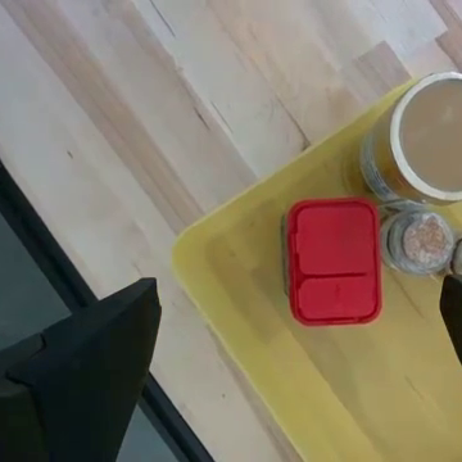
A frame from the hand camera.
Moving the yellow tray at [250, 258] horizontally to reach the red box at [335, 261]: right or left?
Right.
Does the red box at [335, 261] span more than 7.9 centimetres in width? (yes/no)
No.
